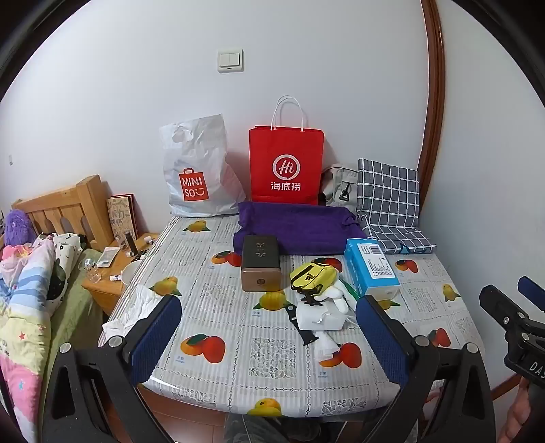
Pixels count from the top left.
Need depth of the white plush toy located at (336, 295) from the camera. In metres, please.

0.349 m

Need depth of the white packet located at (322, 315) from the camera. In metres, please.

0.324 m

Need depth of the white plastic bag located at (199, 170) from the camera. In metres, please.

0.544 m

Need depth of the fruit-print tablecloth located at (272, 357) from the camera. In metres, please.

0.318 m

Need depth of the red paper bag located at (286, 163) from the camera. In metres, please.

0.622 m

Need depth of the folded purple towel located at (296, 226) from the camera. In metres, please.

0.636 m

Tell me how far into the scene the checked cushion located at (390, 201) sits, measured from the camera. In metres, please.

0.614 m

